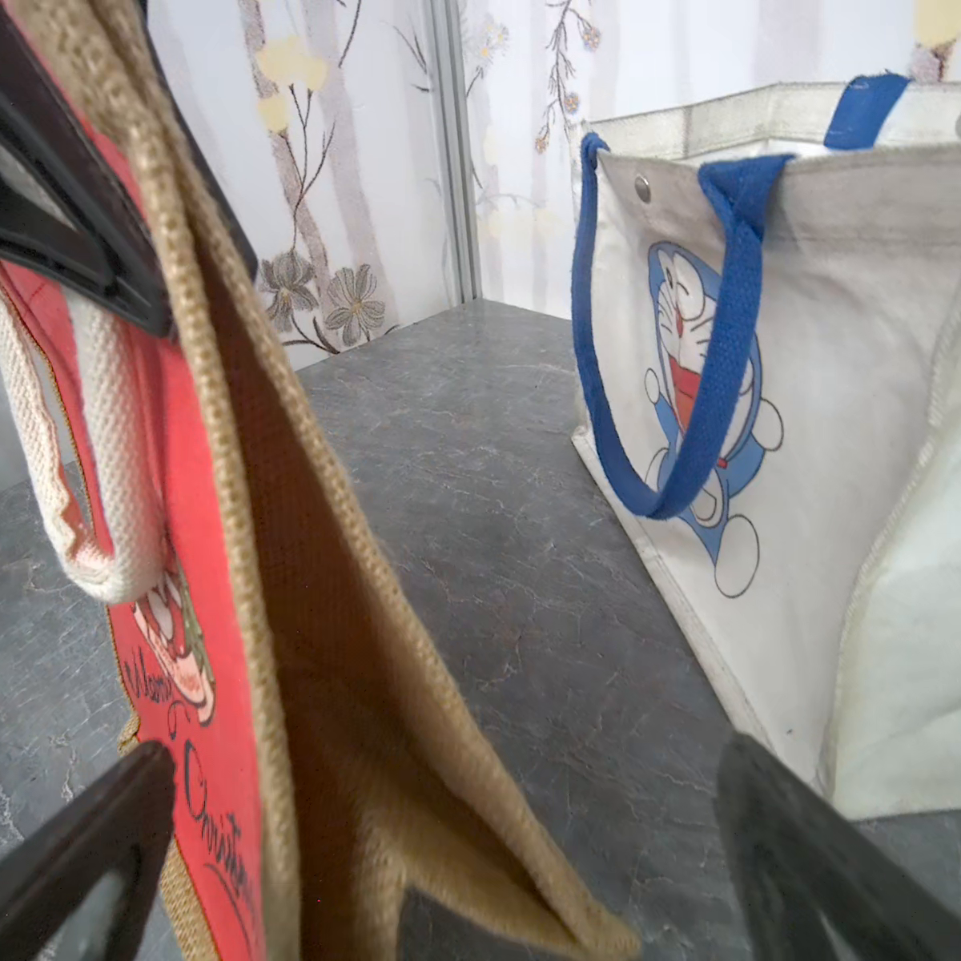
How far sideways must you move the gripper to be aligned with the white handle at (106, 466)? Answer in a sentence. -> The left/right gap between the gripper fingers and the white handle at (106, 466) measures 3.2 inches left.
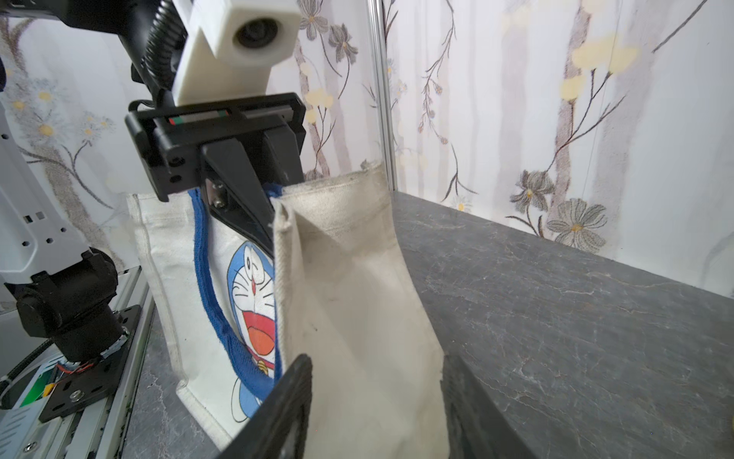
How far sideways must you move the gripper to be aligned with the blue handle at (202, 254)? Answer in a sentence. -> The left/right gap between the gripper fingers and the blue handle at (202, 254) measures 5.4 inches left.
